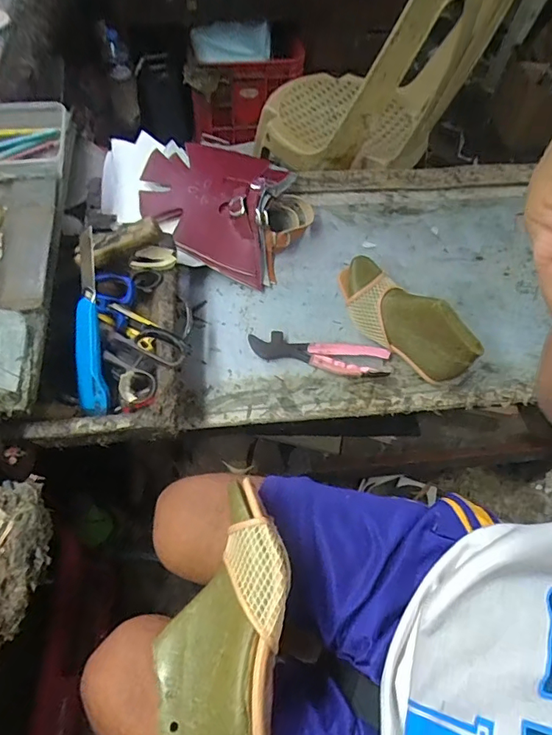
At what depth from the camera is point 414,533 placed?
0.48 meters

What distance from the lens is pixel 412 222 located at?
0.86m

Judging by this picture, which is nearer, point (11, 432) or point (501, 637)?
point (501, 637)

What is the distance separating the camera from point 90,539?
737 mm

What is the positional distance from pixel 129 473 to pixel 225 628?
53.8cm

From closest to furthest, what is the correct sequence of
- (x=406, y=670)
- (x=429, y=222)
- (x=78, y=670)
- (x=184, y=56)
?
(x=406, y=670)
(x=78, y=670)
(x=429, y=222)
(x=184, y=56)

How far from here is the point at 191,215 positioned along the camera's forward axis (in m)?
0.74

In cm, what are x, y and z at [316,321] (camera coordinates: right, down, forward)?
(6.0, -6.9, 72.2)

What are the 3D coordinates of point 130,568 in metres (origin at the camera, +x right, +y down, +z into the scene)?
(-0.300, 0.416, 1.001)

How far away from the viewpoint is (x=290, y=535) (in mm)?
492

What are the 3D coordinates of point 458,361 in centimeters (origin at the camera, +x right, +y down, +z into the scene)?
(23.3, -0.7, 61.8)

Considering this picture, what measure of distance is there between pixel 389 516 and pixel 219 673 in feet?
0.71

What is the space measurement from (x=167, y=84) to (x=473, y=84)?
3.611 feet

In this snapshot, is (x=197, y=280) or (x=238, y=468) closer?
(x=197, y=280)

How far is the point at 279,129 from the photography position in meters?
1.06

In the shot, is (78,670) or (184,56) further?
(184,56)

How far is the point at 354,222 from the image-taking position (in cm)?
84.9

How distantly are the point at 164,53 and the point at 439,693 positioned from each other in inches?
65.48

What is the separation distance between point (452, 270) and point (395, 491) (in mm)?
525

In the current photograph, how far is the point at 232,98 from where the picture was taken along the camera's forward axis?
1.47 metres

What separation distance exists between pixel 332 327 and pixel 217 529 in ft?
1.14

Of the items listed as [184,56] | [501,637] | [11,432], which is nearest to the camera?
[501,637]

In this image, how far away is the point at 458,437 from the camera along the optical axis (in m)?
0.98
